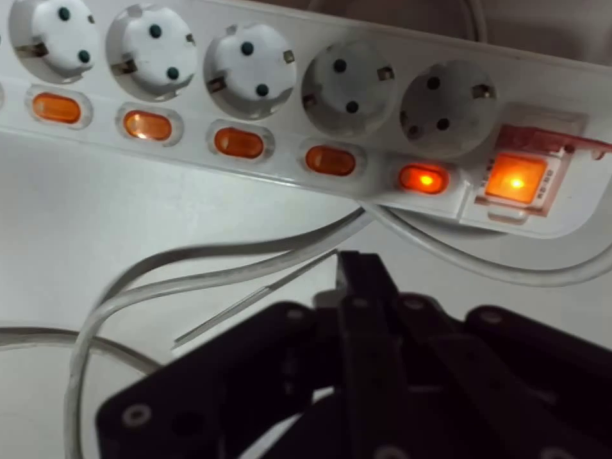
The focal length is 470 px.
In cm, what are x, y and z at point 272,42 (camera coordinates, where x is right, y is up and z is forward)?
(-1.5, 8.1, 20.4)

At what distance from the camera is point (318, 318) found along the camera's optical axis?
0.128 meters

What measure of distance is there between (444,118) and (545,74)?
0.042 metres

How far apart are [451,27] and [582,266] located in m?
0.128

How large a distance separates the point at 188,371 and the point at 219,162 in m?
0.135

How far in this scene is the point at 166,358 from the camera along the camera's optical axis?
0.310 metres

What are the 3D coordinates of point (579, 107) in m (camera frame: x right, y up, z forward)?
(0.110, 0.050, 0.198)

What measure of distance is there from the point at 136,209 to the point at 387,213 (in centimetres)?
14.2

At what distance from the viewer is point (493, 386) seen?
0.090 m

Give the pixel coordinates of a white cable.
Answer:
[530, 275]

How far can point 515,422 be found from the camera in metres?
0.079

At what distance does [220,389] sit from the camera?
0.093 meters

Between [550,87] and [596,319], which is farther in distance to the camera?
[596,319]

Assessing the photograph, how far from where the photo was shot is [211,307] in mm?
294

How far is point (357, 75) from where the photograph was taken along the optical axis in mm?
212

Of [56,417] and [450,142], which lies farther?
[56,417]

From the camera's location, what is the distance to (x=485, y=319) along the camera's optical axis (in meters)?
0.123

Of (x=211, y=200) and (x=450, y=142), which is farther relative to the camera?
(x=211, y=200)
